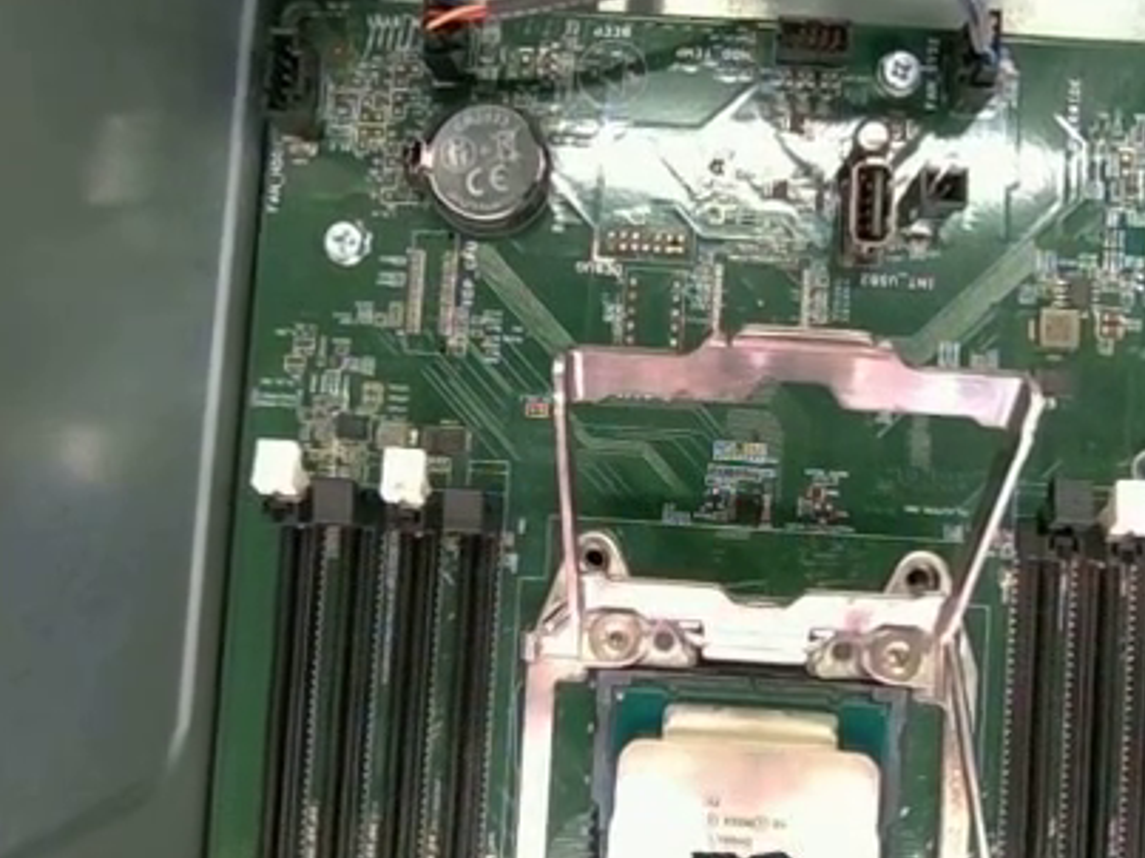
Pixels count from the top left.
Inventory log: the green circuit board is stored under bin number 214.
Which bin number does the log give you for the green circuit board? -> Bin number 214
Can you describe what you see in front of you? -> I see a green circuit board with a processor sitting in a metal-framed socket near the bottom. Long dark memory slots run along both sides of the socket, and a round coin battery sits near the upper left. A plain grey-green surface fills the left edge of the view.
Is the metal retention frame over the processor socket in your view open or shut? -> Open, swung up
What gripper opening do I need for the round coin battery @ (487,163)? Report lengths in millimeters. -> 21 mm
